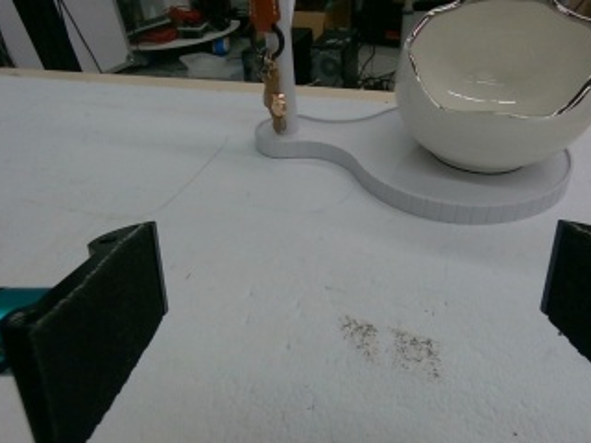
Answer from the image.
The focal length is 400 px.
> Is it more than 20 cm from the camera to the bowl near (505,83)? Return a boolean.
true
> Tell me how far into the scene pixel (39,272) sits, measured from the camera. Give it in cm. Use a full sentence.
In this image, the depth of pixel (39,272) is roughly 25.9 cm.
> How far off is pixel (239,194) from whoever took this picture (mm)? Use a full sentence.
The distance from the camera to pixel (239,194) is 310 mm.
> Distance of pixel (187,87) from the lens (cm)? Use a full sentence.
From where the picture was taken, pixel (187,87) is about 50.0 cm away.
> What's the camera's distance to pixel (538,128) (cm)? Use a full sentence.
Relative to the camera, pixel (538,128) sits at a depth of 23.1 cm.
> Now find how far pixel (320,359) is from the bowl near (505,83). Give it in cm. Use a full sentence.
The direct distance between the bowl near (505,83) and pixel (320,359) works out to 25.7 cm.
